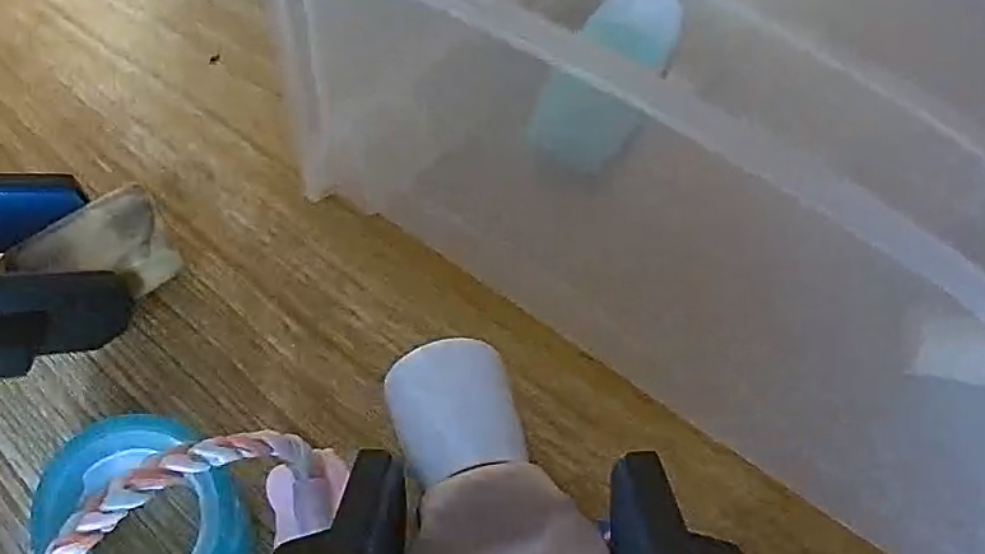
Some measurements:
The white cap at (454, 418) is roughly two centimetres across.
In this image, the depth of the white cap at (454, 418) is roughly twelve centimetres.
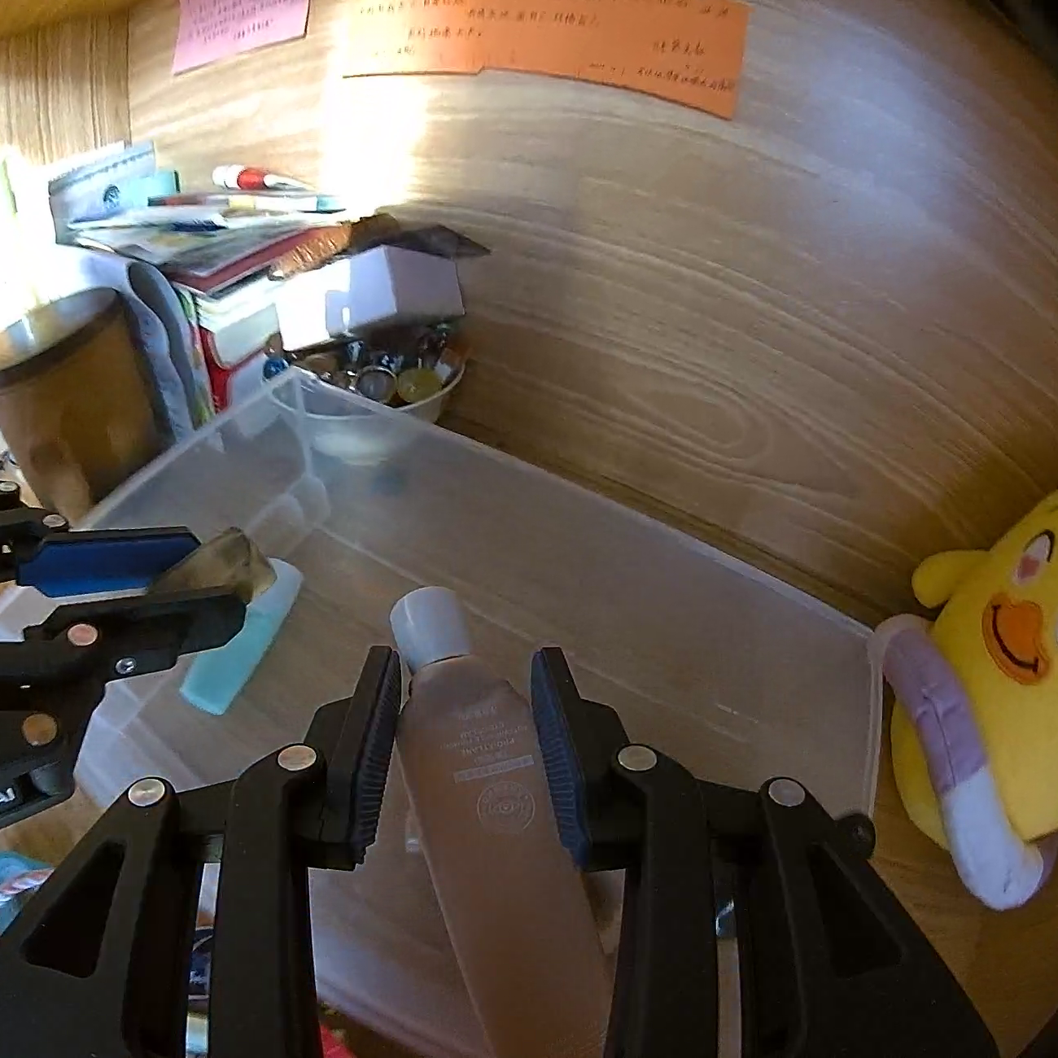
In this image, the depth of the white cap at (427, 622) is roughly twelve centimetres.
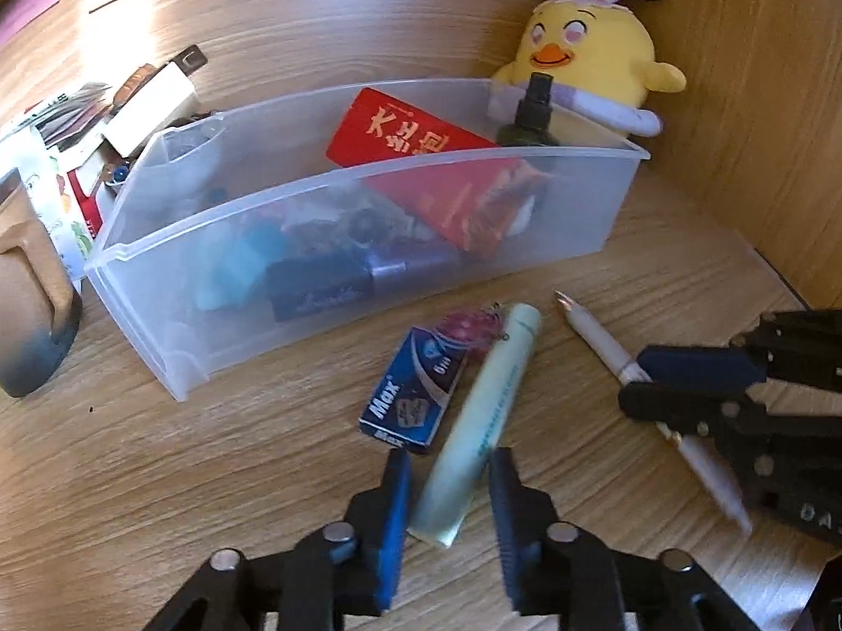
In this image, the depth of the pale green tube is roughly eleven centimetres.
